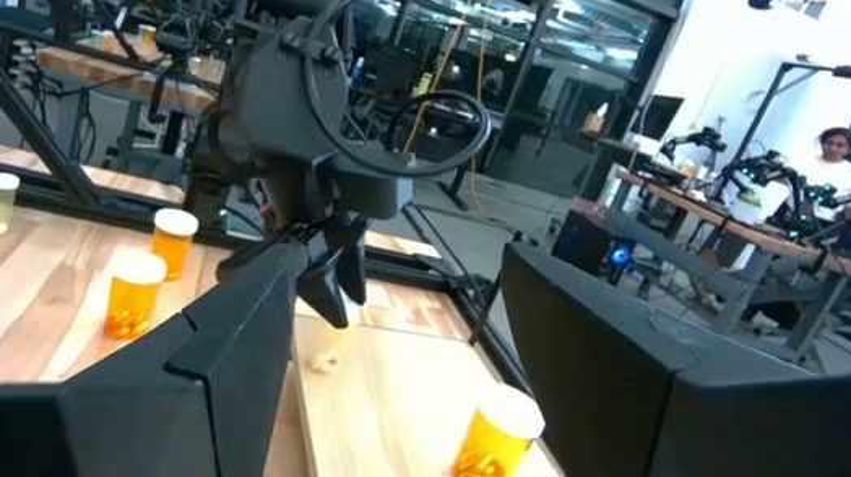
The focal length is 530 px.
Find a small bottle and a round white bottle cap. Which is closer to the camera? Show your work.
Small bottle: pixel (4, 182), depth ≈ 54.8 cm
Round white bottle cap: pixel (142, 268), depth ≈ 46.3 cm
Compare the depths: 46.3 < 54.8
Answer: round white bottle cap
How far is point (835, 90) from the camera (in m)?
3.349
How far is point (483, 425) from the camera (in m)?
0.347
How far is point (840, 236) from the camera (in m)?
2.754
